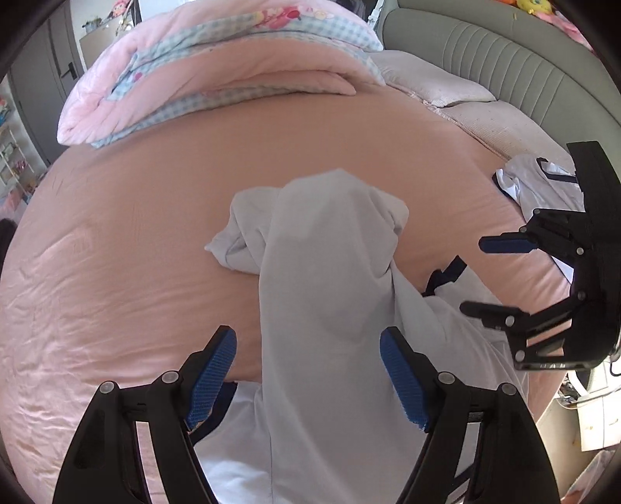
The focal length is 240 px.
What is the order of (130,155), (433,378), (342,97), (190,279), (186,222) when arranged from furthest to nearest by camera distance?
(342,97) → (130,155) → (186,222) → (190,279) → (433,378)

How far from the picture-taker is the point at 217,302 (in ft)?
0.816

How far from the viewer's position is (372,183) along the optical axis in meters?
0.345

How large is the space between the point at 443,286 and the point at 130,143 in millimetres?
789

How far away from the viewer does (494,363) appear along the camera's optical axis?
17.5 centimetres

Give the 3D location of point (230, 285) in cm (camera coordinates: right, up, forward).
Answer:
(-8.6, -2.3, 25.9)

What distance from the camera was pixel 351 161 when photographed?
0.375 metres

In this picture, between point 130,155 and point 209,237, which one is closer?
point 209,237

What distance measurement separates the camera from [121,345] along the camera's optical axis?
216 mm

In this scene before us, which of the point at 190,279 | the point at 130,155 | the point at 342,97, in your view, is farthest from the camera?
the point at 342,97

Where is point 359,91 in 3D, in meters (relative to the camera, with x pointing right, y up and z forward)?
(0.160, 0.532, 0.580)

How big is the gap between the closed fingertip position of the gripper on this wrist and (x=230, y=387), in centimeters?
12.4

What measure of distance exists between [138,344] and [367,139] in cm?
50.5

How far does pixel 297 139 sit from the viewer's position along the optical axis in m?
0.413

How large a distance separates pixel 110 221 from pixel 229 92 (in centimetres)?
45.3

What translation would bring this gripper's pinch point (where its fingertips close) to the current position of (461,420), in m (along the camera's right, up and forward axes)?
(0.046, -0.012, -0.082)

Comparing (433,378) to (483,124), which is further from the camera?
(483,124)

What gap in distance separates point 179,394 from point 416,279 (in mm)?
263

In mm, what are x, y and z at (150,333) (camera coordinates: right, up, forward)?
(-182, -80, 227)

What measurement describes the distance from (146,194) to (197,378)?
41.3 centimetres

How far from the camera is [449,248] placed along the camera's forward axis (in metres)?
0.284

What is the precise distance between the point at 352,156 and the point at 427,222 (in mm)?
176

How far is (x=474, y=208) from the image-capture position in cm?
32.7

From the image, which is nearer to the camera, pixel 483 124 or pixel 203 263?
pixel 203 263

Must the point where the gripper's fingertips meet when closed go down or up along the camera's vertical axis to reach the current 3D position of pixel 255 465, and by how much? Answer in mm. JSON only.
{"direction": "down", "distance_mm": 146}

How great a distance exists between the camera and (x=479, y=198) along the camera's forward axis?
13.42 inches

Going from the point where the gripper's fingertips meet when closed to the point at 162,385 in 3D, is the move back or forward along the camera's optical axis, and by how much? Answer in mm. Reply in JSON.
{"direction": "back", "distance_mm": 66}
